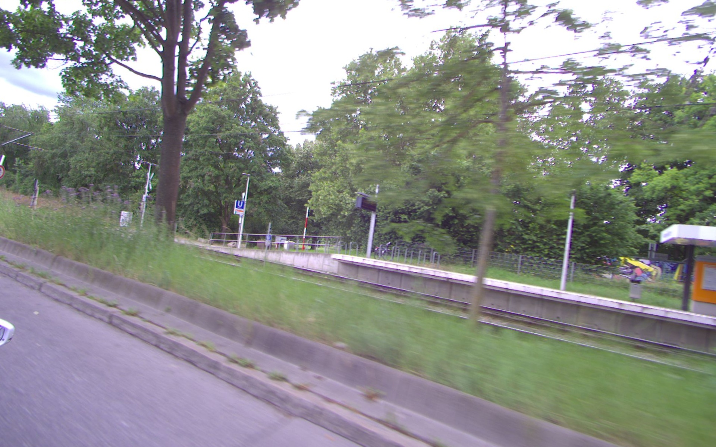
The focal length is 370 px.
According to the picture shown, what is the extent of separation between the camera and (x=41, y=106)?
5134 cm

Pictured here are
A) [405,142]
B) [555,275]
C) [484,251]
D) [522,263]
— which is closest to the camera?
[405,142]

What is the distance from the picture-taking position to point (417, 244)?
2365cm

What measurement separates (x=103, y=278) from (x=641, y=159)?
7820 mm

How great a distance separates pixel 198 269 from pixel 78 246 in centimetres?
273

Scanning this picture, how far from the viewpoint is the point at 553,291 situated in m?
13.5

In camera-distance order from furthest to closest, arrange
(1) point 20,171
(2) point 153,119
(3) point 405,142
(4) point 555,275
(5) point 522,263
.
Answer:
(1) point 20,171 > (2) point 153,119 > (5) point 522,263 > (4) point 555,275 > (3) point 405,142

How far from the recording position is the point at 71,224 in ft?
24.6

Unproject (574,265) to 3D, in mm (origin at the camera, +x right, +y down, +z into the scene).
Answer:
(10978, 1593, 18817)

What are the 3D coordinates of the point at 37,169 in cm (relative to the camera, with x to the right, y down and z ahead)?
(-3981, -767, 4547)

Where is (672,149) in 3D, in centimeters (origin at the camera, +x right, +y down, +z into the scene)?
(271, -70, 318)

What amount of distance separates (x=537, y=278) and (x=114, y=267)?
59.6 ft

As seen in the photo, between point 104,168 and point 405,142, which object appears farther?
point 104,168

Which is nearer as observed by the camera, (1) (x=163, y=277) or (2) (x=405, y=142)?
(2) (x=405, y=142)

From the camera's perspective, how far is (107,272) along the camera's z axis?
19.6 feet

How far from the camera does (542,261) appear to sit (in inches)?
776

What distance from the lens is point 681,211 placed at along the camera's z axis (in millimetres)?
23514

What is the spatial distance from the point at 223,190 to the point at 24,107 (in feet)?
134

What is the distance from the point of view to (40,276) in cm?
594

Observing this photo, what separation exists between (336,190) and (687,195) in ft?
73.6

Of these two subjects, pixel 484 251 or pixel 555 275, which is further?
pixel 555 275

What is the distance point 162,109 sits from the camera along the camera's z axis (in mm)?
9354

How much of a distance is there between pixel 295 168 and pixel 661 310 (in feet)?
129
